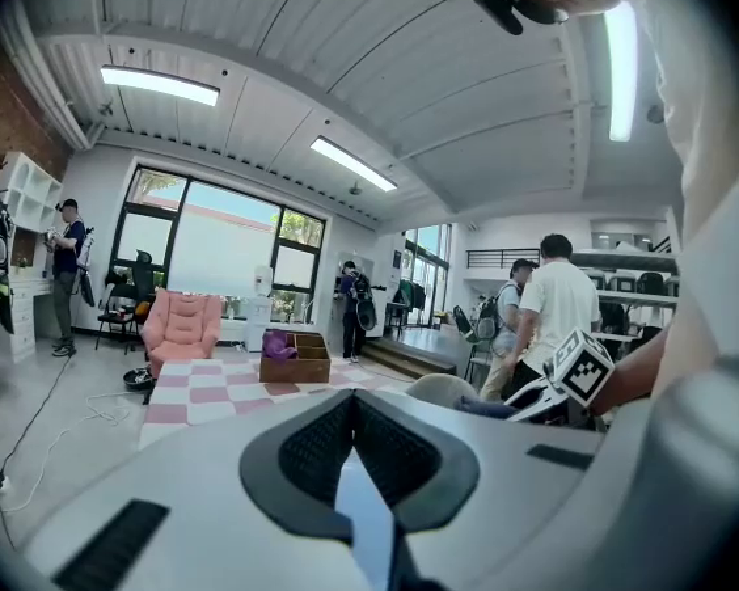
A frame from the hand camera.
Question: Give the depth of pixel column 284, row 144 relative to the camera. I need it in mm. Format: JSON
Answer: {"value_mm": 2094}

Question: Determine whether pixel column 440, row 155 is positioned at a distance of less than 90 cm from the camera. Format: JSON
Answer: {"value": false}

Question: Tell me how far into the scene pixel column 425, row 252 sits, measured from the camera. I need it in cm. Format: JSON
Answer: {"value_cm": 521.6}

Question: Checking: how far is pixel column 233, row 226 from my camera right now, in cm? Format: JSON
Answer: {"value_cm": 280.3}

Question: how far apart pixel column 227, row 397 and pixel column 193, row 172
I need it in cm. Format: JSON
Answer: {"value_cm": 361.1}

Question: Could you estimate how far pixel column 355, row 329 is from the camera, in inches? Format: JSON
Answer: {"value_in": 130.0}

